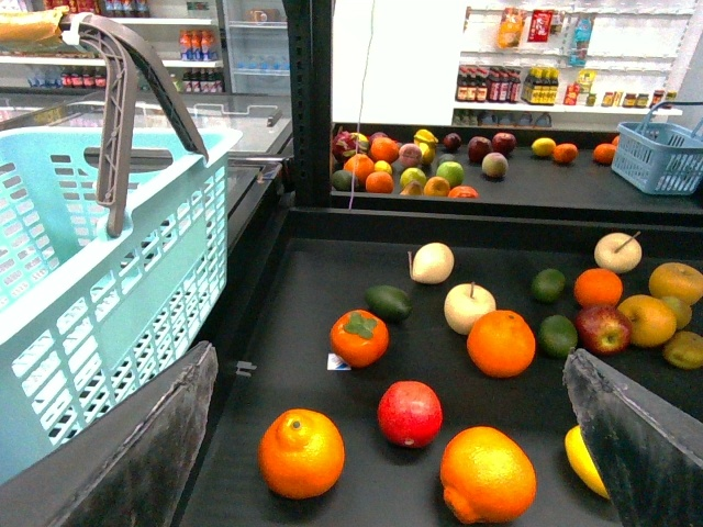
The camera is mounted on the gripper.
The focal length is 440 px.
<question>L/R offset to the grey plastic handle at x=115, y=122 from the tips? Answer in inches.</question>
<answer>6.3 inches left</answer>
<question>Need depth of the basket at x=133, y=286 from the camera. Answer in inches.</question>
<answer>13.4 inches</answer>
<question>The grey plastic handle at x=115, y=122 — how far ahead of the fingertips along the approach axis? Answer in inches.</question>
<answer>8.3 inches</answer>
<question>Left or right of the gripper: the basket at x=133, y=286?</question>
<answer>left</answer>
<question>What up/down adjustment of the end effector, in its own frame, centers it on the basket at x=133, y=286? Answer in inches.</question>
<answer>4.4 inches down</answer>
